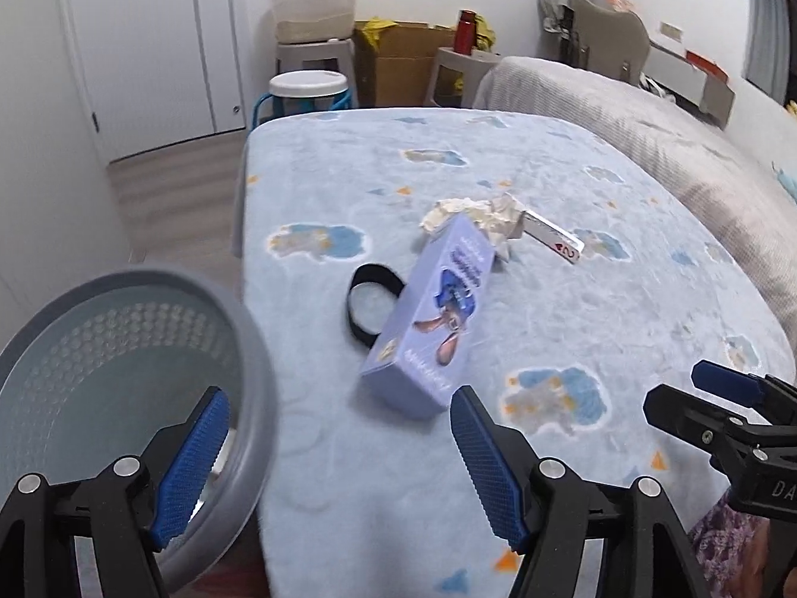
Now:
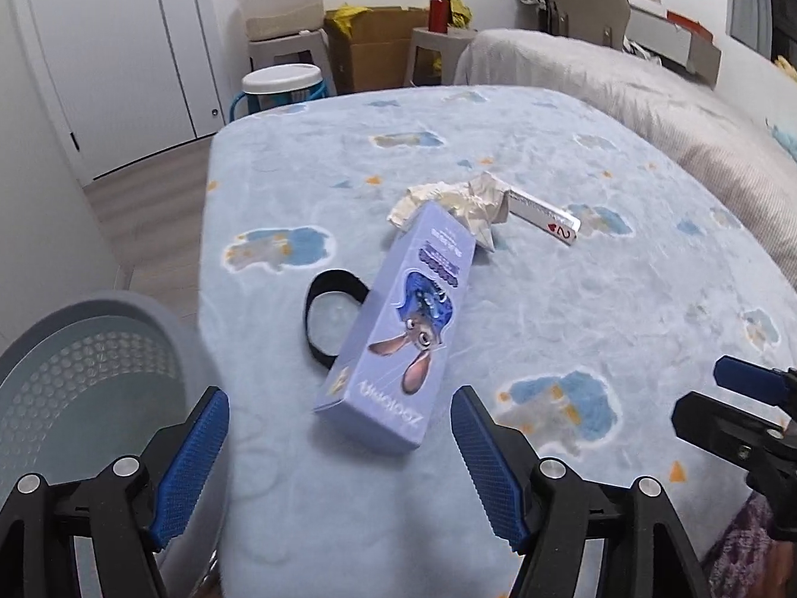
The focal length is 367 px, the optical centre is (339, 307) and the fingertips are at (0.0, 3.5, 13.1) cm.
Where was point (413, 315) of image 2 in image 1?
[447, 304]
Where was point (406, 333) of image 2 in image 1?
[441, 316]
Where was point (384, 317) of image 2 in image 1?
[424, 302]
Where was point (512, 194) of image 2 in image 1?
[526, 215]
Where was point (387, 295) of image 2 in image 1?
[425, 285]
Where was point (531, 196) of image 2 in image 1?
[542, 218]
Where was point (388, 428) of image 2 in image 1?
[425, 390]
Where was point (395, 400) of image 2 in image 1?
[432, 369]
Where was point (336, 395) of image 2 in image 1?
[385, 360]
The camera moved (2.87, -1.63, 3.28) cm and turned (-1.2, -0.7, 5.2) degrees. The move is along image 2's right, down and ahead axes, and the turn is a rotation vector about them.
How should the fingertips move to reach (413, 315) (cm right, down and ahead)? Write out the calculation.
In image 1: (447, 304)
Lens distortion: small
With the camera's turn undone = (447, 304) rotated by (1.2, 0.7, -5.2) degrees = (451, 286)
Shift in x = 451 - 413 = 38 px
Pixels from centre = 451 - 339 = 112 px
Depth = (focal length * move right - pixels from centre * move ahead) / shift = (367 * 2.87 - 112 * 3.28) / 38 = (1053.29 - 367.36) / 38 = 685.93 / 38 = 18.1 cm
Right of the camera = (x - centre x) * depth / focal length = (413 - 339) * 18.1 / 367 = 3.6 cm
Down from the camera = (y - centre y) * depth / focal length = (315 - 307) * 18.1 / 367 = 0.4 cm
From the fingertips = (right, down, depth) - fingertips = (3.6, 0.4, 18.1) - (0.0, 3.5, 13.1) = (3.6, -3.1, 5.0) cm
Between the fingers? no
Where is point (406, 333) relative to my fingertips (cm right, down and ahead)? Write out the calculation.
In image 1: (441, 316)
Lens distortion: small
With the camera's turn undone = (441, 316) rotated by (1.2, 0.7, -5.2) degrees = (446, 299)
Shift in x = 446 - 406 = 40 px
Pixels from centre = 446 - 339 = 107 px
Depth = (focal length * move right - pixels from centre * move ahead) / shift = (367 * 2.87 - 107 * 3.28) / 40 = (1053.29 - 350.96) / 40 = 702.33 / 40 = 17.6 cm
Right of the camera = (x - centre x) * depth / focal length = (406 - 339) * 17.6 / 367 = 3.2 cm
Down from the camera = (y - centre y) * depth / focal length = (333 - 307) * 17.6 / 367 = 1.2 cm
From the fingertips = (right, down, depth) - fingertips = (3.2, 1.2, 17.6) - (0.0, 3.5, 13.1) = (3.2, -2.3, 4.5) cm
Between the fingers? no
